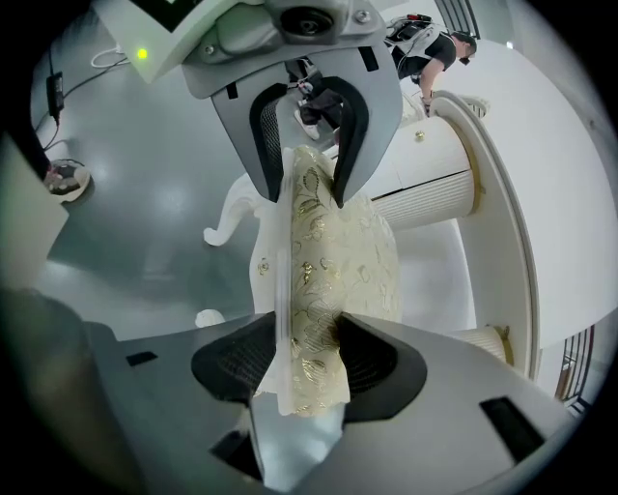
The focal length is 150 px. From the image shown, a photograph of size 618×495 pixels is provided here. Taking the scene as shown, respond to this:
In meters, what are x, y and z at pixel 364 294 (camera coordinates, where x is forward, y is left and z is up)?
(0.123, -0.051, -0.046)

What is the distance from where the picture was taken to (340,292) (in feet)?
0.345

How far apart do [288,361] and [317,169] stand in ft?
0.511

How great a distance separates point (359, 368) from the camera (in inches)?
2.91

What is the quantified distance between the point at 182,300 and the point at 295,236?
0.759ft

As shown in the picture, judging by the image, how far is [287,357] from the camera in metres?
0.096

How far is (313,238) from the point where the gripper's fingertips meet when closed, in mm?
58

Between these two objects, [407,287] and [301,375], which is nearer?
[301,375]

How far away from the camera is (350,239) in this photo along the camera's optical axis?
0.404ft

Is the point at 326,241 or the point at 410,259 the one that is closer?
the point at 326,241

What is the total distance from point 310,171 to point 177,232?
0.251m

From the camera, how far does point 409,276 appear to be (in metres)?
0.692

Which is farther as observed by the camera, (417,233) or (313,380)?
(417,233)

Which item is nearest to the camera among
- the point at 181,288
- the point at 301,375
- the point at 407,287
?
the point at 301,375

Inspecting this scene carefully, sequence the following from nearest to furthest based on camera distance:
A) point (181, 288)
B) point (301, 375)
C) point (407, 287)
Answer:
1. point (301, 375)
2. point (181, 288)
3. point (407, 287)

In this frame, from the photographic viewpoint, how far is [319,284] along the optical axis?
0.331ft

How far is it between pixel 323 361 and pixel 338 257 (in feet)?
0.268

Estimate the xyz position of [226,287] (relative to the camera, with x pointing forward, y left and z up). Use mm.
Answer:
(248, 153, -82)

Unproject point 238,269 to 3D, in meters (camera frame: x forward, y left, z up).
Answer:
(0.274, 0.138, -0.051)

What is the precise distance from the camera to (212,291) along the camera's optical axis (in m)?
0.229

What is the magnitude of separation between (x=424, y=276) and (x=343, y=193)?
832mm

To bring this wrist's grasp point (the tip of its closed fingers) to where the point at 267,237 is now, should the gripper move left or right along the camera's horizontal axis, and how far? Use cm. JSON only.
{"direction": "left", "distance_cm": 2.7}

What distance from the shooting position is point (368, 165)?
0.079 meters

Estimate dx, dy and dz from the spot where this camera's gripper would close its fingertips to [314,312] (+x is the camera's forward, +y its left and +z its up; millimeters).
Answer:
(-9, -11, 5)

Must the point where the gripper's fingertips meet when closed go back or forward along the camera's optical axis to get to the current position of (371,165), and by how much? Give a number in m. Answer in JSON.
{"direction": "back", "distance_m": 0.028}

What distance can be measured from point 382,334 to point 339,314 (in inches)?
1.49

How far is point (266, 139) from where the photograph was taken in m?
0.067
